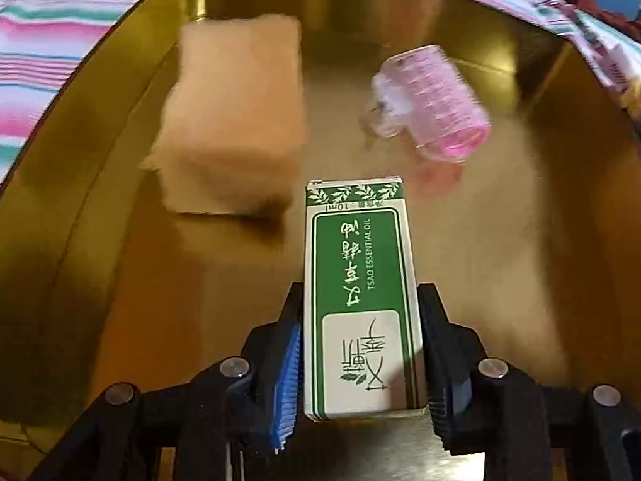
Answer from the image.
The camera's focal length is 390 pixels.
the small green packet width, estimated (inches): 1.1
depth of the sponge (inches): 5.1
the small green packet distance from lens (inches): 3.7
